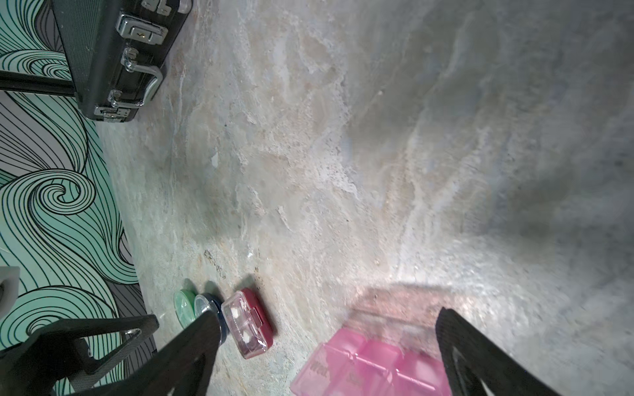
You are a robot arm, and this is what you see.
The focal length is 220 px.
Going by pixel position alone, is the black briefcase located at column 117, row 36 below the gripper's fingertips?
No.
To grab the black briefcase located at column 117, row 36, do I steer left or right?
With the gripper as reference, the black briefcase located at column 117, row 36 sits to the left.
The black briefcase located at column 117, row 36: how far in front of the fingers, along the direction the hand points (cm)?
The remaining forward travel before the fingers are even with the black briefcase located at column 117, row 36 is 23.1 cm.
